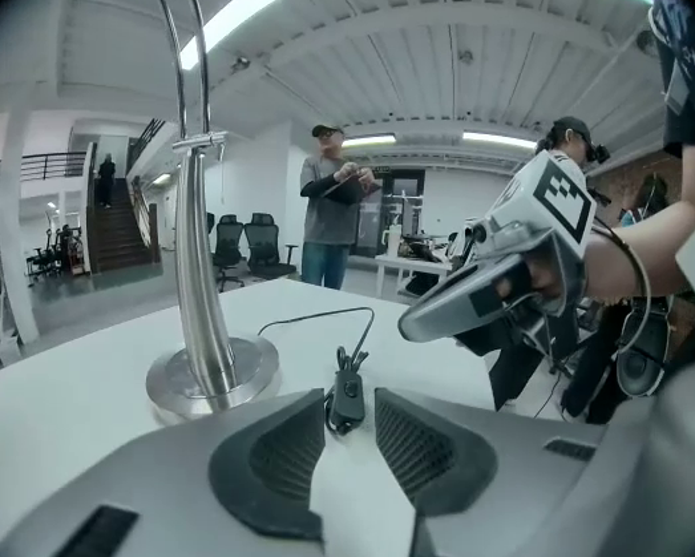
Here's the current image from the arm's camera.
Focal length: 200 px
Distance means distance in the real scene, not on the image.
Input: Kindly provide the distance between the spot at pixel [510, 156] and the spot at pixel [275, 134].
Output: Best guess: 13.3 ft.
Input: If I'm looking through this camera, how far away is the spot at pixel [456, 392]?
Output: About 0.7 ft from the camera.
Input: distance from camera to the spot at pixel [283, 188]?
Output: Estimated at 9.9 ft.
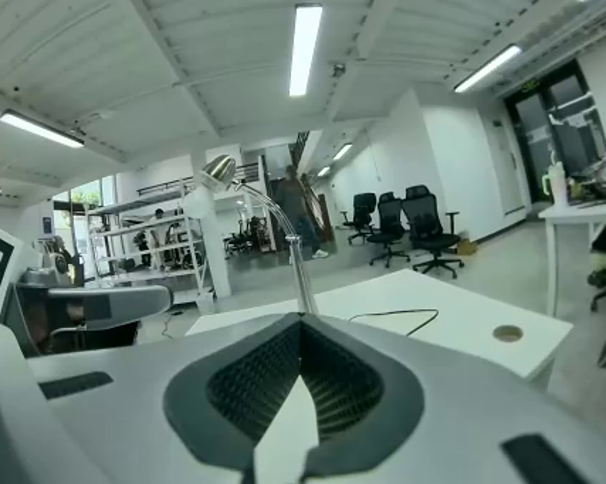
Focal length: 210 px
Input: Kindly provide the distance between the spot at pixel [280, 104] and the spot at pixel [442, 119].
Output: Best guess: 8.5 ft.
Input: If I'm looking through this camera, how far away is the spot at pixel [329, 81]?
Output: About 8.2 ft from the camera.
Input: distance from camera to the spot at pixel [271, 121]?
Output: Estimated at 10.8 ft.
